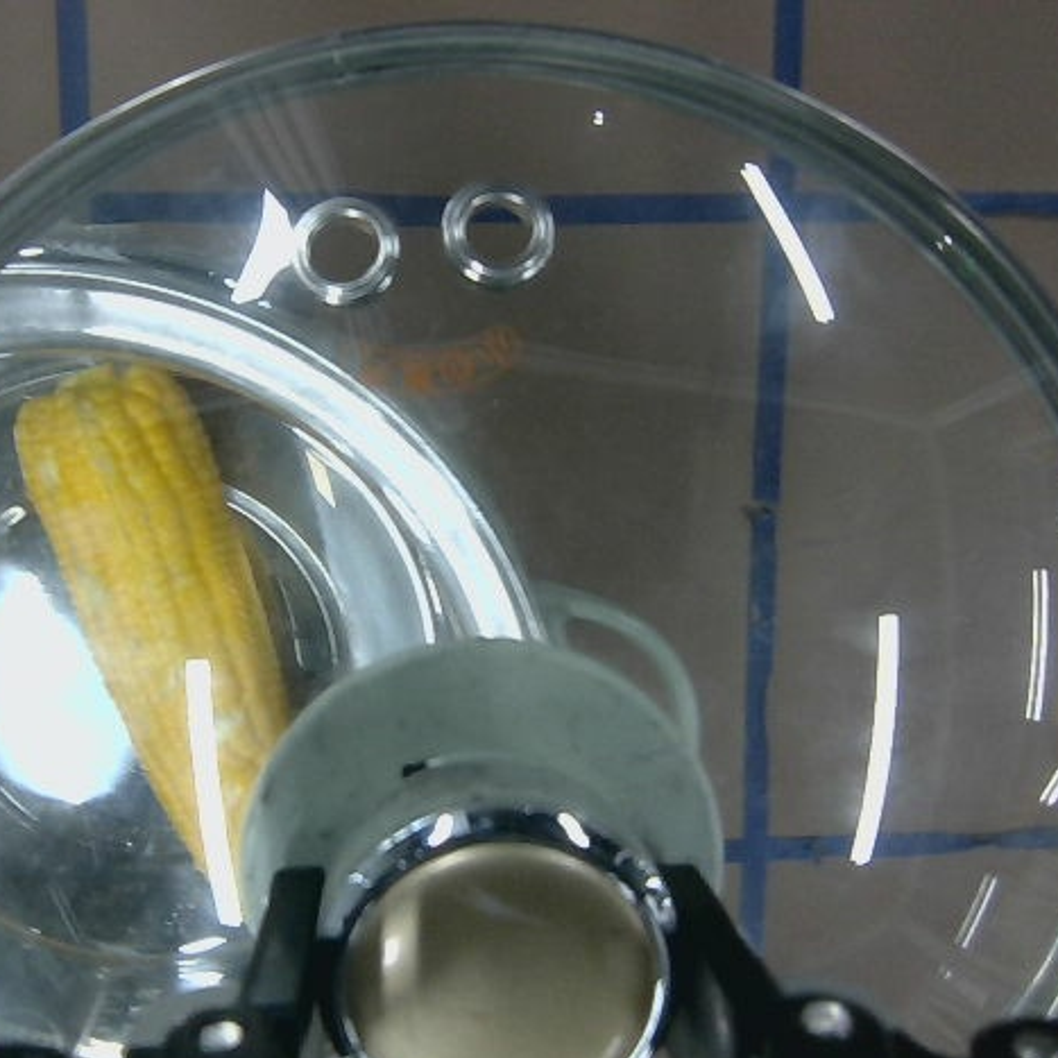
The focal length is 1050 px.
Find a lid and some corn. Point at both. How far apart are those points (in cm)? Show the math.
Lid: at (517, 311), depth ≈ 36.6 cm
Corn: at (123, 485), depth ≈ 27.6 cm
Gap in the image plane ≈ 13.0 cm
Depth gap = 36.6 - 27.6 = 9.0 cm
Distance = √(gap in the image plane² + depth gap²) = √(13.0² + 9.0²) = 15.8 cm
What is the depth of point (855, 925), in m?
0.406
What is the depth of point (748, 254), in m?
0.366
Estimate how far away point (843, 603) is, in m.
0.386
